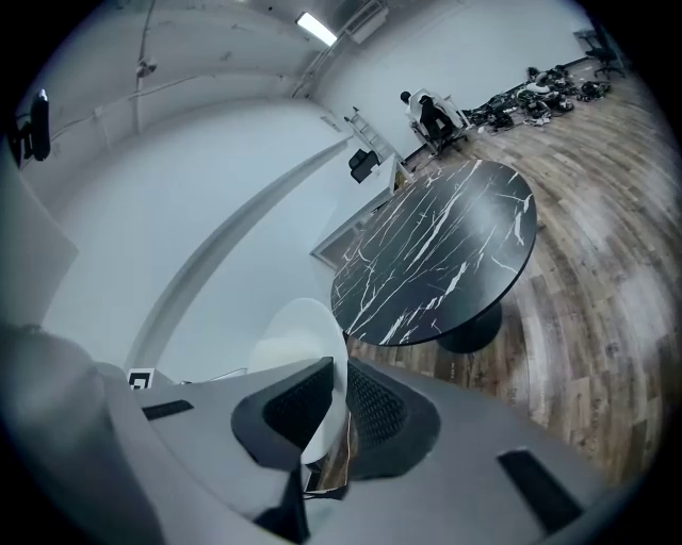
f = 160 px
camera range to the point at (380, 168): 1.36 meters
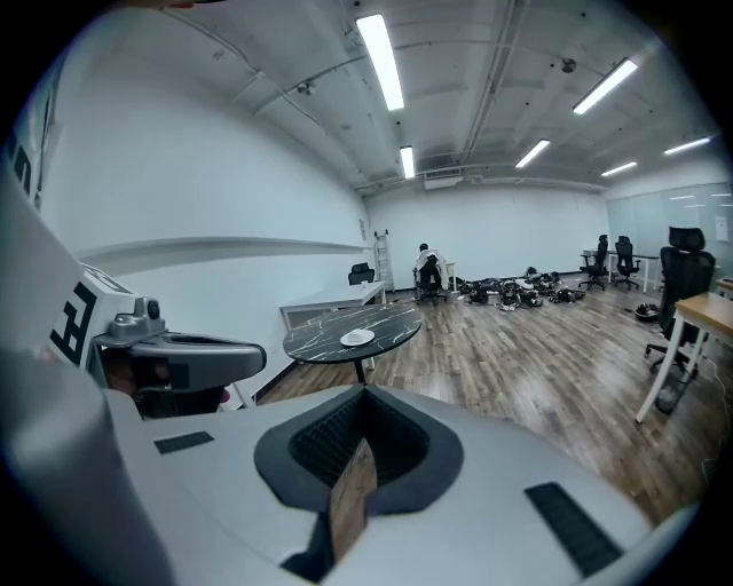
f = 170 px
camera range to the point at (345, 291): 2.03 meters
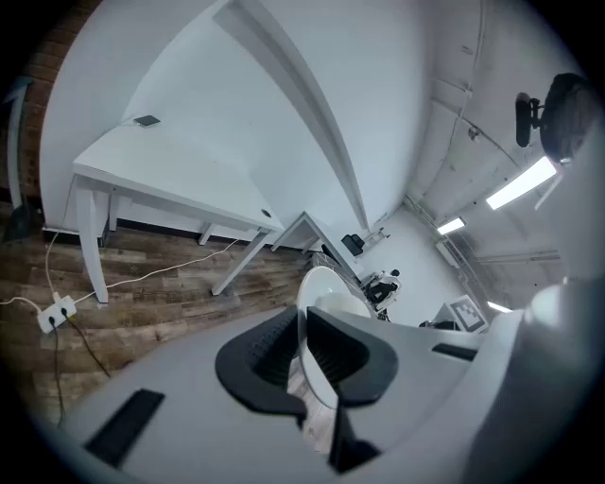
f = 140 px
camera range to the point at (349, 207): 2.42 meters
